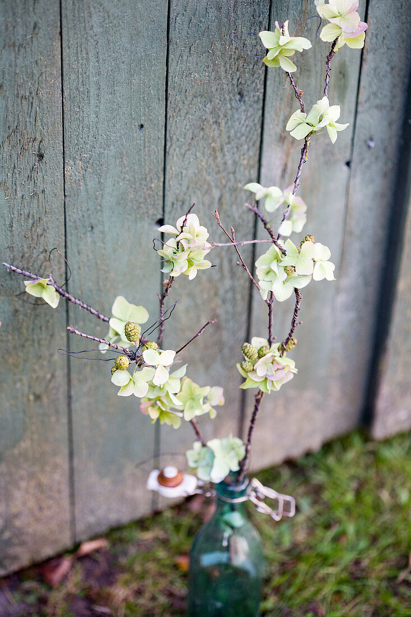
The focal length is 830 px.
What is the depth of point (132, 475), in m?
1.001
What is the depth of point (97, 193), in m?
0.826
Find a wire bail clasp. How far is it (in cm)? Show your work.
Pixel: (271, 494)
Edges: (250, 488), (294, 514)
Span in the image = √((294 - 250)² + (514 - 488)²) = 51 px
Physical span ≈ 5.5 cm
Distance from the camera = focal length · physical span / span in the image = 830 · 5.5 / 51 = 89.5 cm
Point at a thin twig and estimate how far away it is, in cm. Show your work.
Pixel: (169, 285)
Edges: (157, 344), (194, 202)
Span in the image = √((194 - 157)² + (344 - 202)²) = 147 px
Physical span ≈ 13.3 cm
Distance from the camera = focal length · physical span / span in the image = 830 · 13.3 / 147 = 75.1 cm
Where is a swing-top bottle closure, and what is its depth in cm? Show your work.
Pixel: (194, 486)
Edges: (148, 477), (295, 506)
Span in the image = √((295 - 148)² + (506 - 477)²) = 150 px
Physical span ≈ 15.6 cm
Distance from the camera = focal length · physical span / span in the image = 830 · 15.6 / 150 = 86.3 cm
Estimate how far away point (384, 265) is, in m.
1.068
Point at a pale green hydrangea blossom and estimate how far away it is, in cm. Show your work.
Pixel: (179, 399)
Edges: (111, 380), (222, 396)
Span in the image = √((222 - 111)² + (396 - 380)²) = 112 px
Physical span ≈ 10.3 cm
Distance from the camera = focal length · physical span / span in the image = 830 · 10.3 / 112 = 76.3 cm
